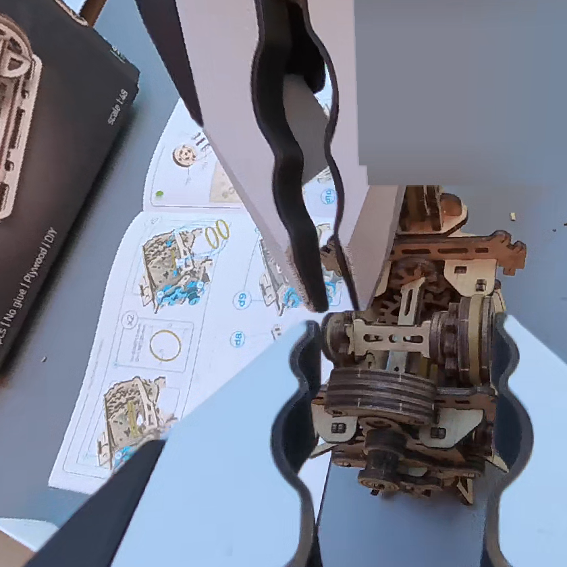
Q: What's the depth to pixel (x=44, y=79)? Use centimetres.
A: 34.0 centimetres
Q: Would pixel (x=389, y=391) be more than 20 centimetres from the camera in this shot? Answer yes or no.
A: no
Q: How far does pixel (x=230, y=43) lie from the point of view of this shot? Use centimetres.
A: 17.3 centimetres
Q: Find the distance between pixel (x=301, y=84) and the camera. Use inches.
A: 8.2 inches
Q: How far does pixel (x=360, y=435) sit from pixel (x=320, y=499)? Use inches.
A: 3.1 inches
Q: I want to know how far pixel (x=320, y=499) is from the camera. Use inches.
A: 8.7 inches
